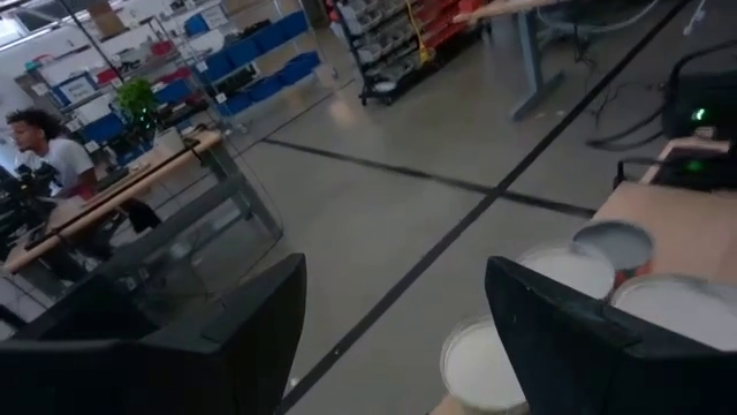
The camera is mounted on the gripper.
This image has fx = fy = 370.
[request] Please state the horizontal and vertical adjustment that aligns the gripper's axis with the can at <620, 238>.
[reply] right by 21.1 cm, then down by 8.0 cm
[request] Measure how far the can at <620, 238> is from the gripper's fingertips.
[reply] 30.6 cm
